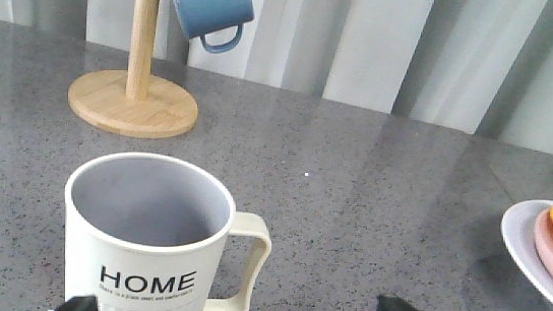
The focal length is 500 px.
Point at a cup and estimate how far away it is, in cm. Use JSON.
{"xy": [148, 274], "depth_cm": 22.2}
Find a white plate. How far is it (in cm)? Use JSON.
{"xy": [529, 244], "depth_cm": 41.6}
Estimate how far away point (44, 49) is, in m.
0.579
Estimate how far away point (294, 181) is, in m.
0.475
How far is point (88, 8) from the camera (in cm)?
62.4
